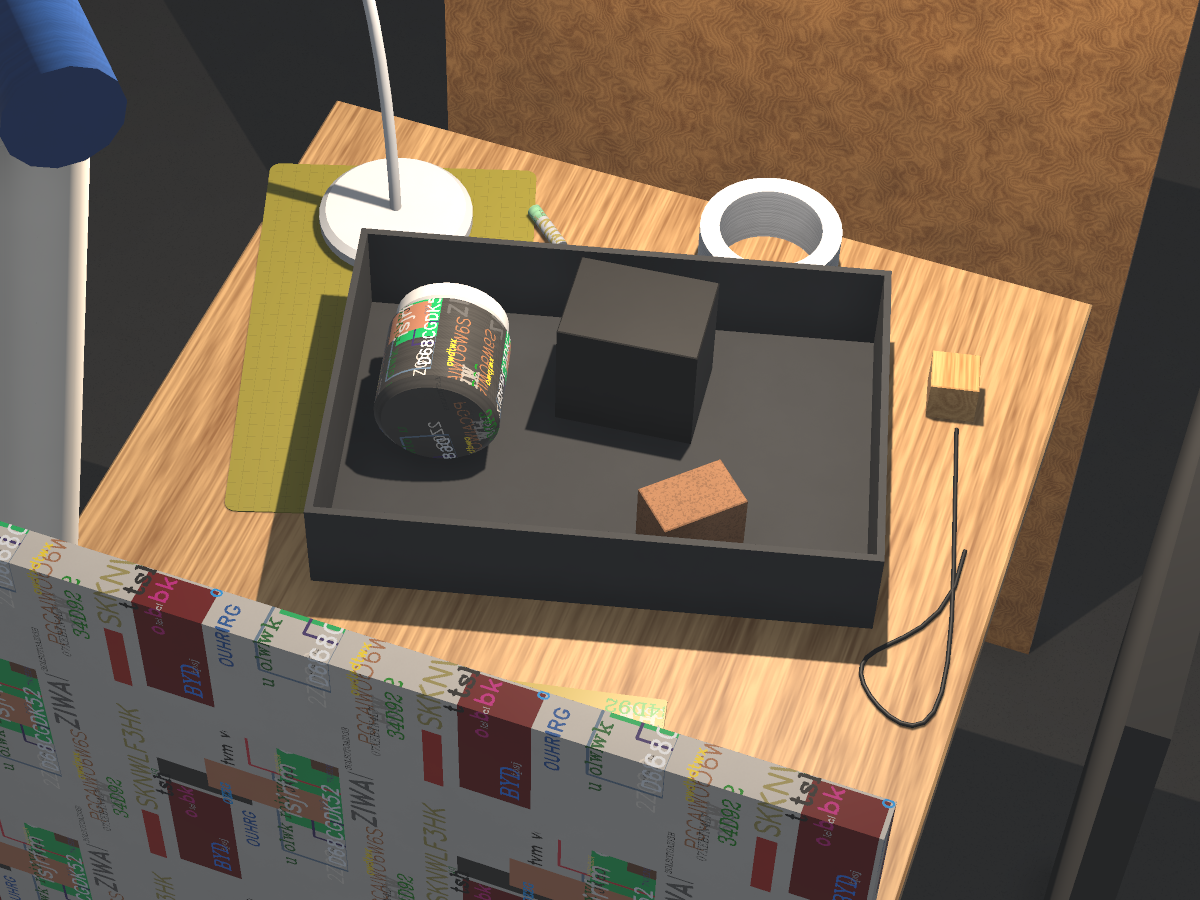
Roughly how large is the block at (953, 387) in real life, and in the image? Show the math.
True size ~ 4.6 cm
Edge pixels: (950, 418), (957, 353)
Apparent size = sqrt((957 - 950)**2 + (418 - 353)**2) = 65 px
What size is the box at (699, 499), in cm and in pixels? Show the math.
True size ~ 7.3 cm
Edge pixels: (638, 494), (747, 503)
Apparent size = sqrt((747 - 638)**2 + (503 - 494)**2) = 109 px
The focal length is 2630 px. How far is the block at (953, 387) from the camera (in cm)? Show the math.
Distance = focal length * true size / apparent size = 2630 * 4.6 / 65 = 186.1 cm
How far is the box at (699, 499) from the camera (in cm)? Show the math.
Distance = focal length * true size / apparent size = 2630 * 7.3 / 109 = 176.1 cm
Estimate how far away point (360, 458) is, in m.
1.845
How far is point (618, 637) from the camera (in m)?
1.759
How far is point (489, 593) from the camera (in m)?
1.774
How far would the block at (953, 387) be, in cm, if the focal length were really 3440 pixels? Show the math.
Distance = focal length * true size / apparent size = 3440 * 4.6 / 65 = 243.4 cm
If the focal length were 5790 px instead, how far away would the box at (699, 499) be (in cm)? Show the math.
Distance = focal length * true size / apparent size = 5790 * 7.3 / 109 = 387.8 cm
